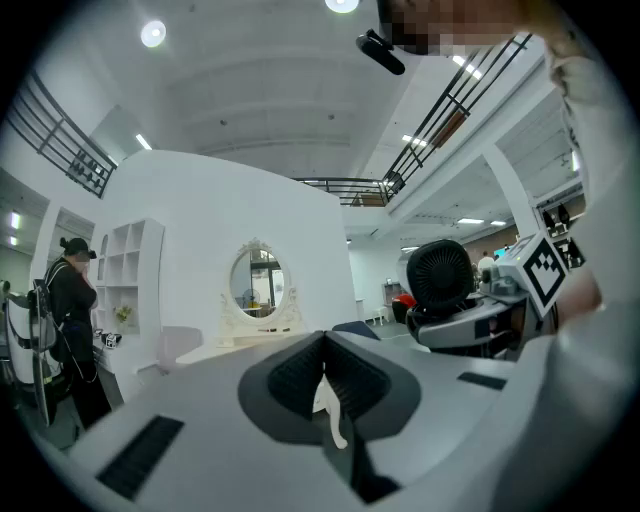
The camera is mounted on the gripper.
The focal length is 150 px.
Operator: In three-dimensional space, how far apart are point (x=196, y=308) and point (x=373, y=155)? Answer in m.
Robot: About 5.62m.
Operator: Depth estimate for point (x=196, y=308), please. Answer in m.
Robot: About 1.03m.
Operator: Find the distance between point (x=267, y=300) and point (x=339, y=249). Answer in m.
Robot: About 0.75m.
Operator: Tell me the distance from the viewpoint to point (x=324, y=236). Answer in m.
Robot: About 1.34m.
Operator: Which is farther away in this picture, point (x=373, y=155) or point (x=339, y=249)?
Robot: Point (x=373, y=155).
Operator: Compute the depth of point (x=267, y=300) in camera coordinates. Answer in m.
Robot: About 1.16m.
Operator: Tell me the distance between the camera and point (x=367, y=280). Answer in m.
Robot: About 3.71m.
